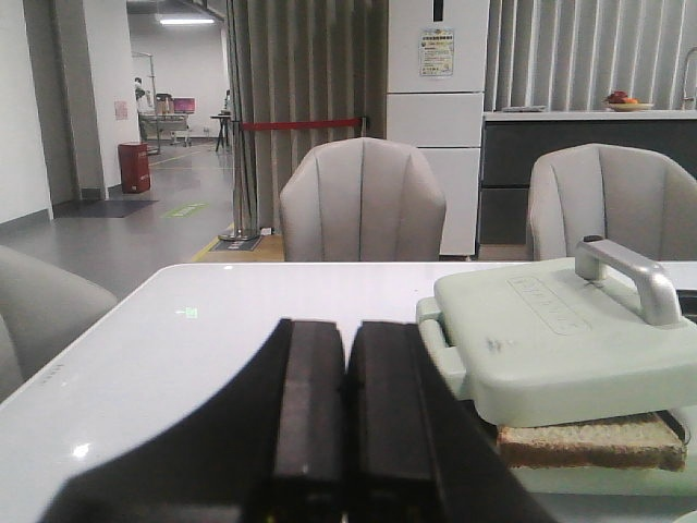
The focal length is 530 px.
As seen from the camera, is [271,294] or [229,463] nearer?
[229,463]

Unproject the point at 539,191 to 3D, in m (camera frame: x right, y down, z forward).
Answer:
(0.471, -0.114, 1.328)

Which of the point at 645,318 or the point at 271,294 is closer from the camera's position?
the point at 645,318

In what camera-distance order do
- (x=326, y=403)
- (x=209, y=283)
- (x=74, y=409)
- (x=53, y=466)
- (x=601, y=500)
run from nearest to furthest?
(x=326, y=403) → (x=601, y=500) → (x=53, y=466) → (x=74, y=409) → (x=209, y=283)

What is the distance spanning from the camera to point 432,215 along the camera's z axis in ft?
4.988

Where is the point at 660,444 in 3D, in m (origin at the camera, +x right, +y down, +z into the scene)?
(0.185, 0.123, 0.319)

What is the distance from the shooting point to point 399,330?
0.359 feet

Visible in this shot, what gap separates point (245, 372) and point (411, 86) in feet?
10.913

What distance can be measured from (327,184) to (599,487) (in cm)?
134.8

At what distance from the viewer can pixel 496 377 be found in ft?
1.148

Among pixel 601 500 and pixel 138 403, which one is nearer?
pixel 601 500

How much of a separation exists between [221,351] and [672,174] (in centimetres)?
122.2

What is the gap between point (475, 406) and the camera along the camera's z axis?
368mm

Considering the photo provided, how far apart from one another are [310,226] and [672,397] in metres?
1.311

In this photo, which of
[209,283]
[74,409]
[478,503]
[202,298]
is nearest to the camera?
[478,503]

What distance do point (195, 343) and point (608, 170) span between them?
3.864 feet

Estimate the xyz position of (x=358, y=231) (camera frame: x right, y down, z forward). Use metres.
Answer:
(0.030, -0.018, 1.667)

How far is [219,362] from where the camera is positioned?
1.945 ft

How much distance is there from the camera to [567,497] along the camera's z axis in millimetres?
380

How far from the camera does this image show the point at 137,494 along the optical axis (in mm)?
62

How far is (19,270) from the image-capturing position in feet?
2.304

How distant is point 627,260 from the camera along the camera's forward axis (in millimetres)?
414

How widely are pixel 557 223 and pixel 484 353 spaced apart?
1044 millimetres
